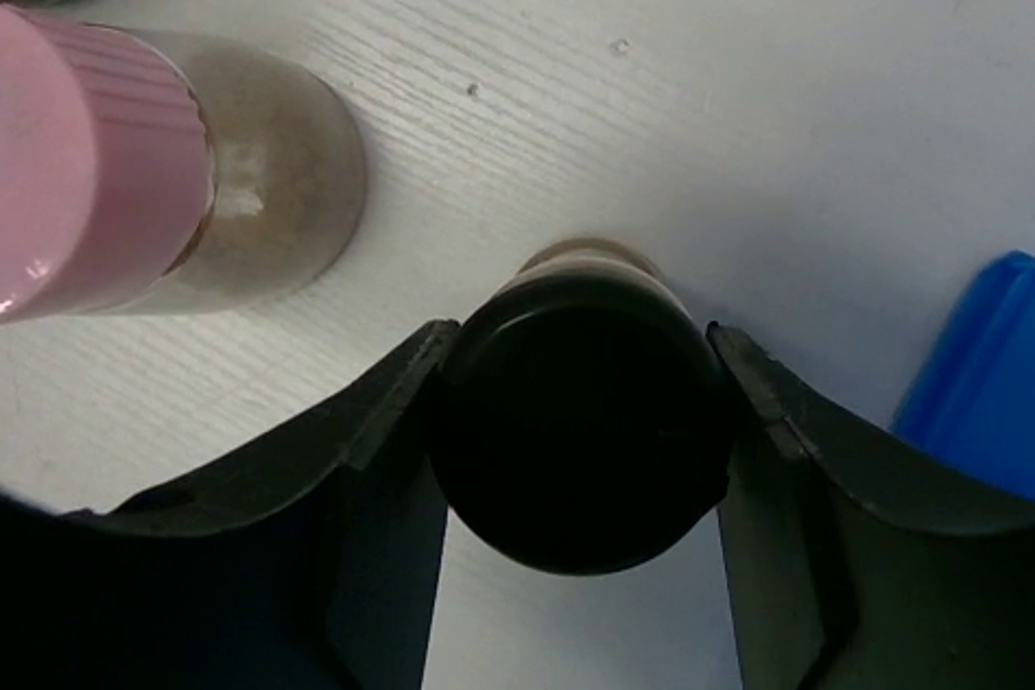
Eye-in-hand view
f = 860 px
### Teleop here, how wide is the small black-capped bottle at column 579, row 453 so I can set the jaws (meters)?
0.041 meters

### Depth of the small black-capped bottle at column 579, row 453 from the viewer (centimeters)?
11.5 centimeters

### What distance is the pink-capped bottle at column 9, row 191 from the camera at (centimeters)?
11.2 centimeters

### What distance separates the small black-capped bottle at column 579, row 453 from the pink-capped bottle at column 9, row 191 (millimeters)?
83 millimeters

